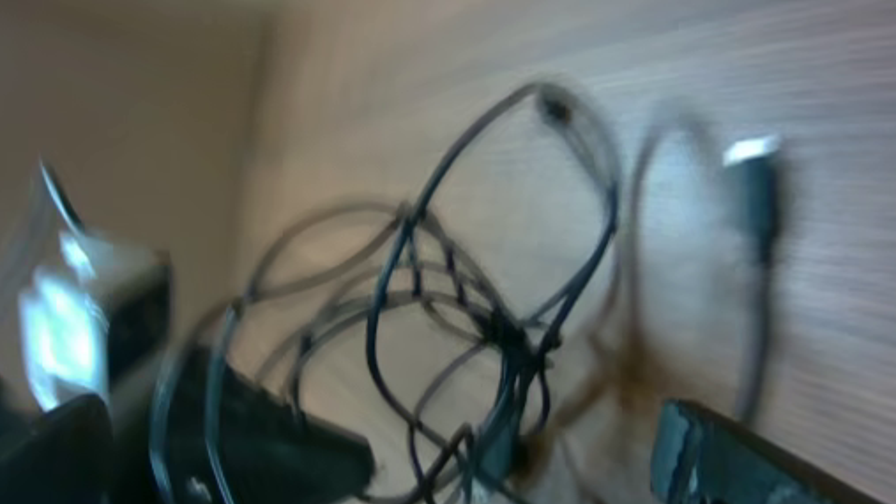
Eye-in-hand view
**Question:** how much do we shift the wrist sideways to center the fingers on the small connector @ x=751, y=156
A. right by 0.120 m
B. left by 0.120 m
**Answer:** A.

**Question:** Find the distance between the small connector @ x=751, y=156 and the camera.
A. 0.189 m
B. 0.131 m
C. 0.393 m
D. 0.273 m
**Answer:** A.

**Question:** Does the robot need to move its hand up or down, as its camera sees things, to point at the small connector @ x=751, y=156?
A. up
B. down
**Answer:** A.

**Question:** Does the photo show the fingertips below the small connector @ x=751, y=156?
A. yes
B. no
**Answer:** A.

